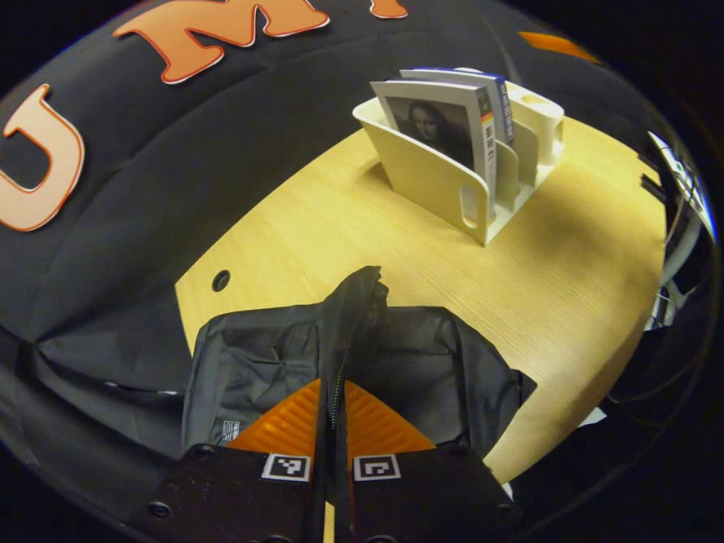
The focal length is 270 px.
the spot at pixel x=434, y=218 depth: 41.8 cm
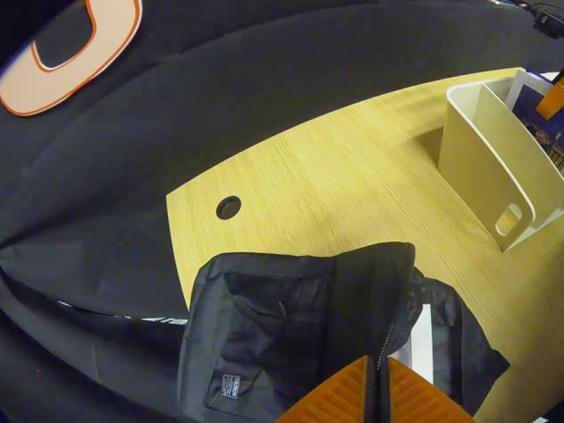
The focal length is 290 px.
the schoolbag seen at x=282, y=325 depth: 37.4 cm
